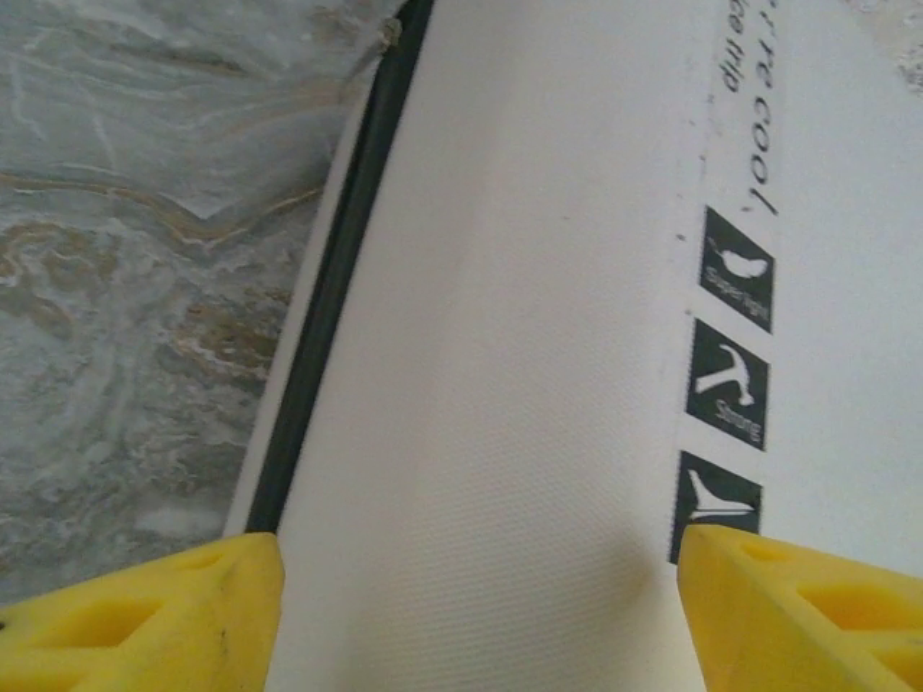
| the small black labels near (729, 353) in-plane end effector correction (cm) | right by 5.3, up by 1.9 |
